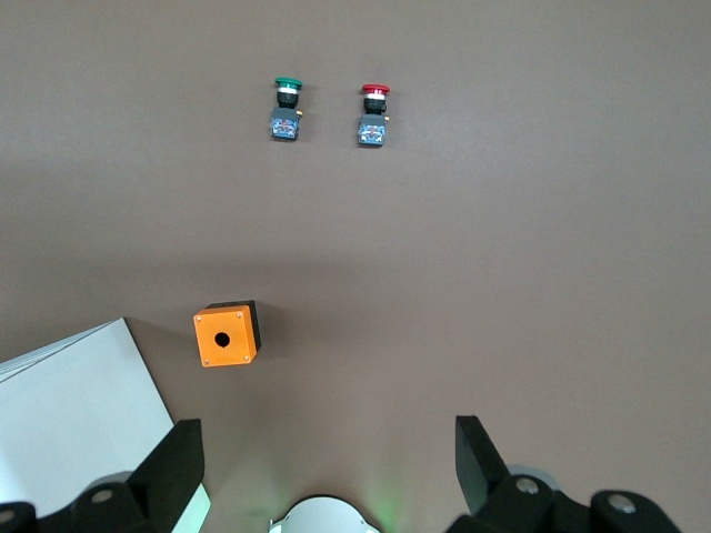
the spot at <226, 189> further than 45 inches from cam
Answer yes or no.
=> no
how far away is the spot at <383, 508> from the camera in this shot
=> 28.5 inches
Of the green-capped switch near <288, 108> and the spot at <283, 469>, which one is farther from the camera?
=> the spot at <283, 469>
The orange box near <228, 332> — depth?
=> 23.8 inches
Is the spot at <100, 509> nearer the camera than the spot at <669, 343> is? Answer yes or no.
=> yes
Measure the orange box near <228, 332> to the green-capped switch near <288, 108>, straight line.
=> 12.7 inches
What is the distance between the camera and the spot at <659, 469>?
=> 27.3 inches
